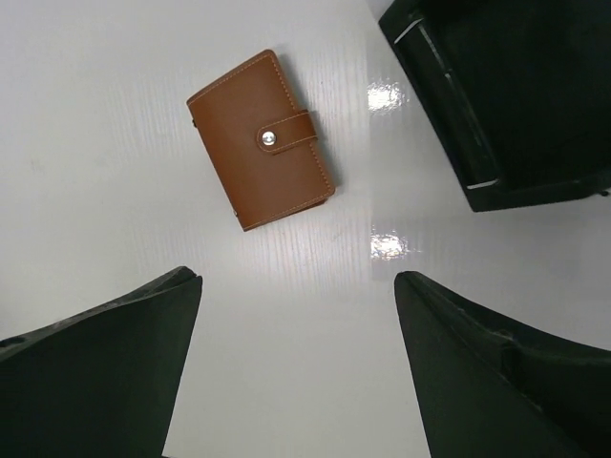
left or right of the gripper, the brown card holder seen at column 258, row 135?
left
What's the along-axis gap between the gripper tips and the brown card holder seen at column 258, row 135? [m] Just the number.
0.135
